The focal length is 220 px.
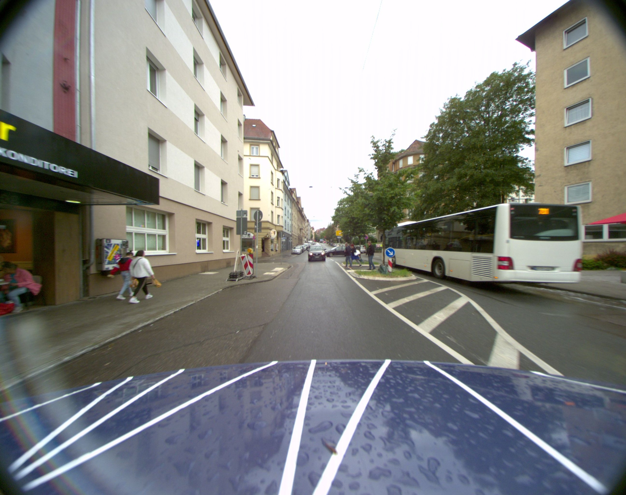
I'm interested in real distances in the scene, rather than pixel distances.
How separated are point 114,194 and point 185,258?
280 inches

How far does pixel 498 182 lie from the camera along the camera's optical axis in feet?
60.2

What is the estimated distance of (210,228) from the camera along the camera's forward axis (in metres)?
14.8

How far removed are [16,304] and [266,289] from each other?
6500 mm

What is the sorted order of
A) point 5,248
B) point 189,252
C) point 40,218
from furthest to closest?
point 189,252 > point 5,248 > point 40,218

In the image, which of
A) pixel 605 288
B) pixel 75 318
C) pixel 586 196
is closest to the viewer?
pixel 75 318

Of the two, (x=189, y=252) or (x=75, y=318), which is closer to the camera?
(x=75, y=318)

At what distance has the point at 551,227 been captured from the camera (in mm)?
6380

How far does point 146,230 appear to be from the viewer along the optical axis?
31.9 ft

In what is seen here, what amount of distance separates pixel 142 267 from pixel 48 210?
2638 mm

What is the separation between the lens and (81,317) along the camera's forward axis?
18.1ft

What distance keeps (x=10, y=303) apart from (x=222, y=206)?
11853mm

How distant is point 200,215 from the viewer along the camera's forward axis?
13312 millimetres

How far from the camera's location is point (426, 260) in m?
11.3

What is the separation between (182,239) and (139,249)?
89.7 inches

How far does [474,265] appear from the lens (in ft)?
26.2

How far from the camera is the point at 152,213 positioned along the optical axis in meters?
10.00

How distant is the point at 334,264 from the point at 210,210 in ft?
34.6

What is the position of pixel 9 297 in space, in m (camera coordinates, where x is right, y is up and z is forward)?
(-7.56, -1.16, 5.44)

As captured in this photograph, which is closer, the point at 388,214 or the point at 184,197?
the point at 388,214

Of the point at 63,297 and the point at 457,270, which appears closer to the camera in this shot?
the point at 63,297

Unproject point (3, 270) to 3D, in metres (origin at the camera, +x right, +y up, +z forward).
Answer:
(-7.51, -0.49, 5.31)

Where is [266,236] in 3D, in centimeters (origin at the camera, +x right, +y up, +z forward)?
(-688, 201, 3200)
